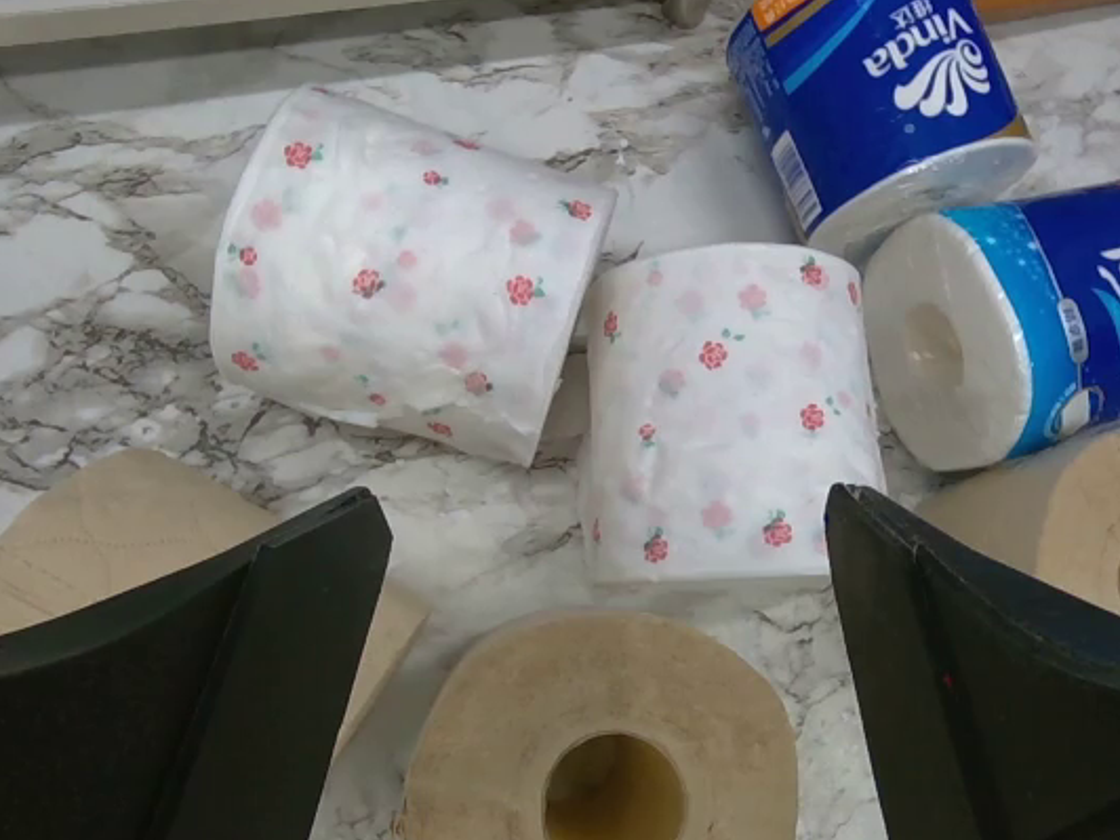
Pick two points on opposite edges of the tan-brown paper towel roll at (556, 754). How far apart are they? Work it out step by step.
Real size: about 10.8 cm
Edges: (415, 754), (794, 754)
Apparent size = 794 - 415 = 379 px
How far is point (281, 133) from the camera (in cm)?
26.2
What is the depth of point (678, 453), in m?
0.267
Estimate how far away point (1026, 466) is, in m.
0.311
